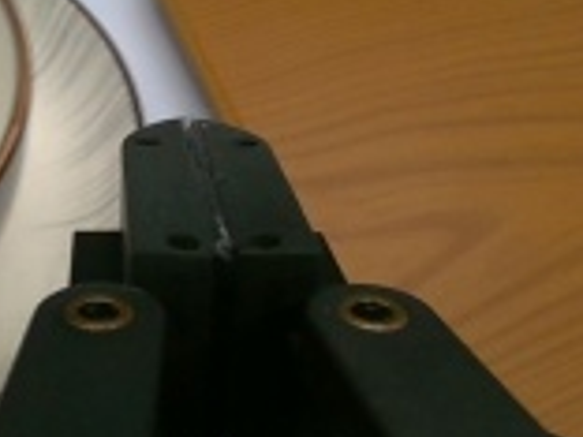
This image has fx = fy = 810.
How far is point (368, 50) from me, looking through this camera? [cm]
Around 26.8 centimetres.
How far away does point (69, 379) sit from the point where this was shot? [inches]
Roughly 2.5 inches.
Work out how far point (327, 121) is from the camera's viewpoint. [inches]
Roughly 9.7 inches.
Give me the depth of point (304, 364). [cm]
7.9 centimetres.
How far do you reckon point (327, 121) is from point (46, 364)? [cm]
It's about 18.6 centimetres.
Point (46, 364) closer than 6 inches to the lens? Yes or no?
yes
